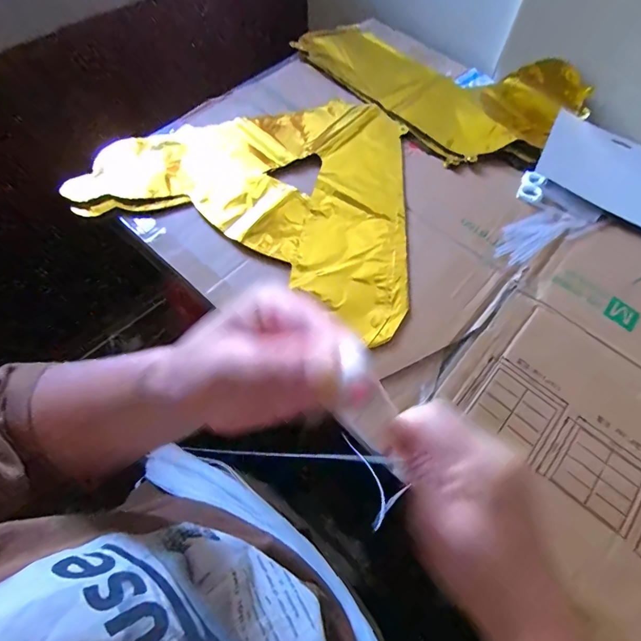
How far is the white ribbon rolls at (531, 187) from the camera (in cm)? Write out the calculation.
Endpoints: (537, 172), (527, 203)
Actual size ≈ 4.0 cm
Size in the image = √((537 - 527)² + (203 - 172)²) = 33 px
Focal length ≈ 390 px
Depth = focal length · actual size / size in the image = 390 · 4.0 / 33 = 47.3 cm
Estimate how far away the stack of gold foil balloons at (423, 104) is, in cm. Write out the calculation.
Endpoints: (291, 45), (592, 93)
Actual size ≈ 44.7 cm
Size in the image = √((592 - 291)² + (93 - 45)²) = 305 px
Depth = focal length · actual size / size in the image = 390 · 44.7 / 305 = 57.2 cm
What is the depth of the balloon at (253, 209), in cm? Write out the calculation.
Endpoints: (63, 182), (396, 332)
Actual size ≈ 44.7 cm
Size in the image = √((396 - 63)² + (332 - 182)²) = 365 px
Depth = focal length · actual size / size in the image = 390 · 44.7 / 365 = 47.8 cm
